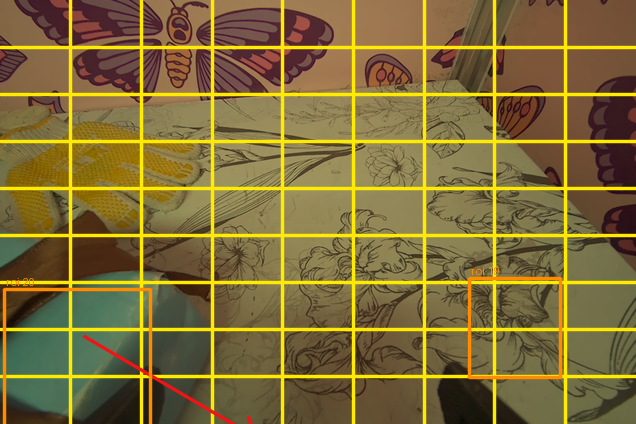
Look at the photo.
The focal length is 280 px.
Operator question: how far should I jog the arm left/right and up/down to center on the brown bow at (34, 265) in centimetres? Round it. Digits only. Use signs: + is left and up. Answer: [11, 2]
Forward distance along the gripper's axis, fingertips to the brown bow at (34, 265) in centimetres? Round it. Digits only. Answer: 3
